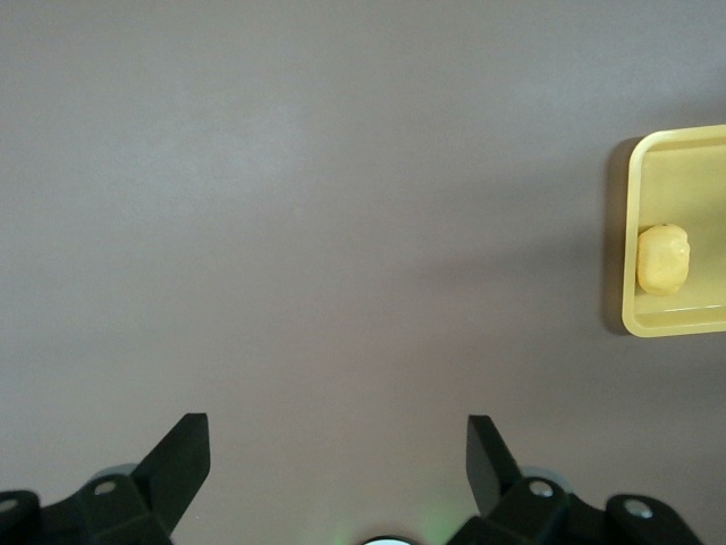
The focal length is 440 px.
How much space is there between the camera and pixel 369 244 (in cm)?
57.7

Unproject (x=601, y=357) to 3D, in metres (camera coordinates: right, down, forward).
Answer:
(0.326, 0.110, 0.605)

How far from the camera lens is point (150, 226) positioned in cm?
57.9

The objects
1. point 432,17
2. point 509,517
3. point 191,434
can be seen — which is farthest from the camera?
point 432,17

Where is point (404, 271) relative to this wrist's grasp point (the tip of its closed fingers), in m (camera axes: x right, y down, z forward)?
(0.061, -0.069, 0.420)

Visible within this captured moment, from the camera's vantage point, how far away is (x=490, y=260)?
578mm

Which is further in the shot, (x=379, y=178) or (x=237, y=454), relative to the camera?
(x=237, y=454)

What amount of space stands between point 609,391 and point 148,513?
0.663m

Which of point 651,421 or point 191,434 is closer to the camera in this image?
point 191,434

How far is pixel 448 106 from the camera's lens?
1.758 feet

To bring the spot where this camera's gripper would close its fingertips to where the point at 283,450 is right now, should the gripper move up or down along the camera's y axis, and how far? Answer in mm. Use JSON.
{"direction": "down", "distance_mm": 194}

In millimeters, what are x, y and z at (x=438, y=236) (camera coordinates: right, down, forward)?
(94, -53, 573)

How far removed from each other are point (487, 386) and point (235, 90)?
514mm

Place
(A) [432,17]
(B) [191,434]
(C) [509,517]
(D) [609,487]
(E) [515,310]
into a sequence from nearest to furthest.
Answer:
(C) [509,517] → (B) [191,434] → (A) [432,17] → (E) [515,310] → (D) [609,487]

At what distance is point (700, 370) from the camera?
1.986 feet

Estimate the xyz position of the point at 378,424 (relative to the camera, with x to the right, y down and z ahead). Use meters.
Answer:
(0.017, 0.212, 0.636)

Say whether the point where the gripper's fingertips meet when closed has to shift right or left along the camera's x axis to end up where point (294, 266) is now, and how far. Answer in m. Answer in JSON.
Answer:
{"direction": "left", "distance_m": 0.086}

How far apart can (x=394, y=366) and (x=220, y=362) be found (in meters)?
0.245

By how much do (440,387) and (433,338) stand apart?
0.074 m

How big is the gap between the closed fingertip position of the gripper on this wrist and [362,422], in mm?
495

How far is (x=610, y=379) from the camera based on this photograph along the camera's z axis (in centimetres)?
61.2

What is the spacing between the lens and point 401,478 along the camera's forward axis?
65.5cm

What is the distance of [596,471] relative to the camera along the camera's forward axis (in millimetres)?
644

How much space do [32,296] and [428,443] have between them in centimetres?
59.7

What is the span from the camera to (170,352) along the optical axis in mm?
620

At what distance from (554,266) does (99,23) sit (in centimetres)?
64.1

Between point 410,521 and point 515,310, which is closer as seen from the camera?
point 515,310
